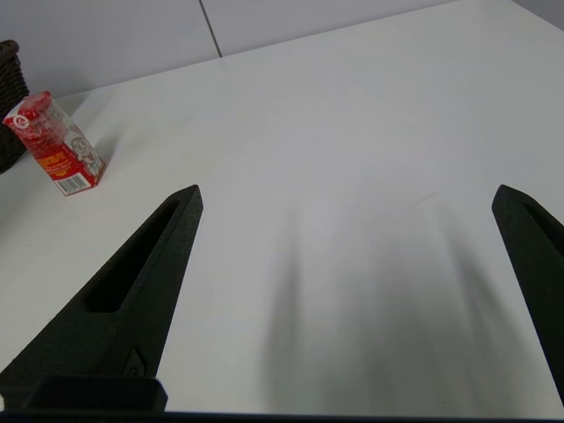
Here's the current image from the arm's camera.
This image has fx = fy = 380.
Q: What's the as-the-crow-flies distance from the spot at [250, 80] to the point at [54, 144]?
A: 9.7 inches
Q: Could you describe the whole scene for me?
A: A pale, smooth surface fills most of the view, with dark gripper fingers reaching in from the left and right edges. Near the upper left stands a small red and white package with a barcode, beside a dark woven object that is partly cut off. A light-coloured wall or panel with a dark vertical seam runs along the back.
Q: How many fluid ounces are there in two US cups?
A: Two US cups equal 16 US fluid ounces.
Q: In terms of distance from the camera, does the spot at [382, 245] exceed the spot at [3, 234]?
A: No
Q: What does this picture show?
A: It shows a gripper's view of a pale, mostly bare surface with a small red and white package and part of a dark woven object at the left.
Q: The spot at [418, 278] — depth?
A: 8.9 inches
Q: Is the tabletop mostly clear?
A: Yes, mostly clear.
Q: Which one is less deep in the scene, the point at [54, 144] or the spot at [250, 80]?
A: The point at [54, 144]
